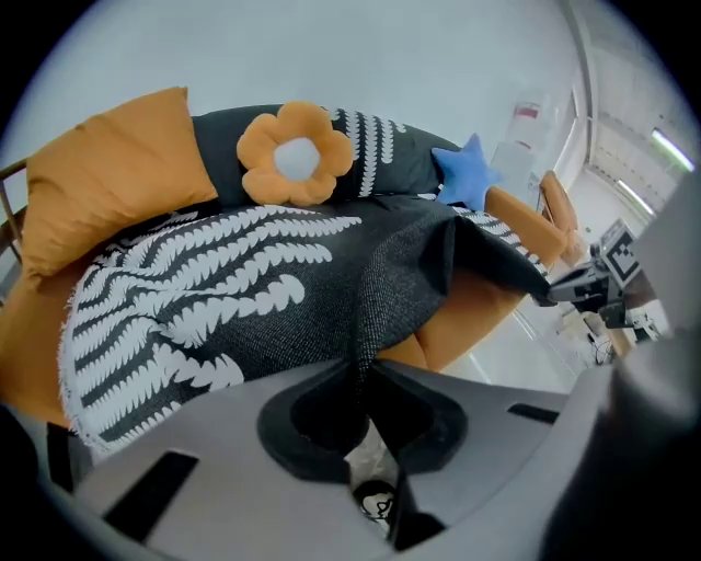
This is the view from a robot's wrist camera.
> Let me know the depth of the spot at pixel <464, 160>.
1) 20.7 inches
2) 13.9 inches
3) 30.9 inches
4) 9.3 inches
1
> Compute the norm of the vector from the spot at pixel <386, 205> to the spot at pixel <377, 167>.
1) 6.6 inches
2) 3.5 inches
1
> From this vantage point, how far off is the spot at pixel <366, 203>?
1) 20.4 inches
2) 34.9 inches
1
> Is the distance from the camera to the spot at pixel <377, 167> smaller than the distance from the camera to the spot at pixel <259, 203>?
1) Yes
2) No
2
> Which is the more distant of the spot at pixel <386, 205> and the spot at pixel <315, 162>?
1) the spot at pixel <386, 205>
2) the spot at pixel <315, 162>
1
> From the camera, how far is the spot at pixel <387, 160>?
1) 34.2 inches
2) 20.5 inches
2
> For the log: distance between the spot at pixel <259, 203> and the spot at pixel <366, 203>?
1) 3.2 inches
2) 13.0 inches
3) 8.1 inches
4) 5.1 inches
2
